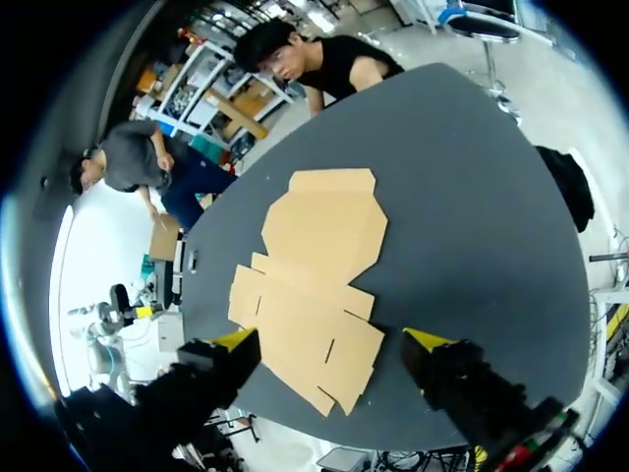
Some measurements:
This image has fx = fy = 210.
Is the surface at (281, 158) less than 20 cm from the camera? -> No
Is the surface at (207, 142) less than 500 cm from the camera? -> Yes
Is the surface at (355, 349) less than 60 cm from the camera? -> Yes
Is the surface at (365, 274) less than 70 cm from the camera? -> Yes
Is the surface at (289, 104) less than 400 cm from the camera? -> Yes
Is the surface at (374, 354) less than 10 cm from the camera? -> No
